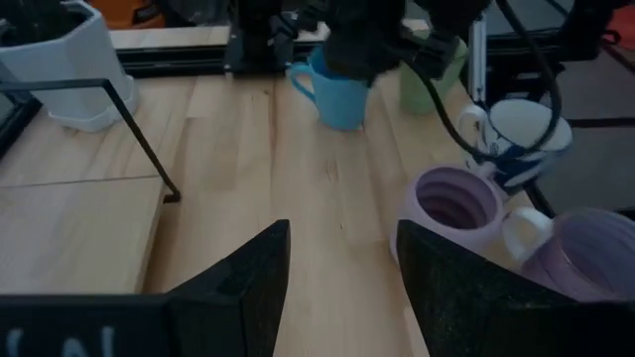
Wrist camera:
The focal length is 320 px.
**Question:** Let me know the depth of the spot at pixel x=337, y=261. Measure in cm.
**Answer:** 36.3 cm.

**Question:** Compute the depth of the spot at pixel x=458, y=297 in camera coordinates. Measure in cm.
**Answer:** 6.9 cm.

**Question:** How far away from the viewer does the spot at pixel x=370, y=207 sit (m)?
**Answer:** 0.410 m.

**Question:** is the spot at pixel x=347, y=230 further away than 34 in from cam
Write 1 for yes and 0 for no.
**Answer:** 0

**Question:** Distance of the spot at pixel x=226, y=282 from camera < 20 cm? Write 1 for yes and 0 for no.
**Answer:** 1

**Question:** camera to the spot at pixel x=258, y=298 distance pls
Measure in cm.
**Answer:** 6.8 cm.

